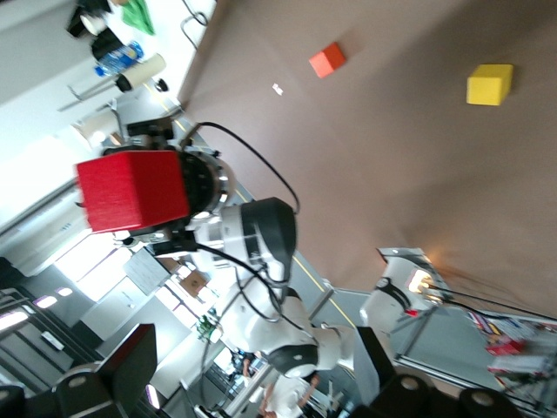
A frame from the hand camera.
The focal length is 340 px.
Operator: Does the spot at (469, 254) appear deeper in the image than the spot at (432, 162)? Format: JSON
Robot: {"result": true}
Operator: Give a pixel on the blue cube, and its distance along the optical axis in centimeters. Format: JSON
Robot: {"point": null, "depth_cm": null}
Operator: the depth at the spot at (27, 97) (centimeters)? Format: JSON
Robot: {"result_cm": 232.0}
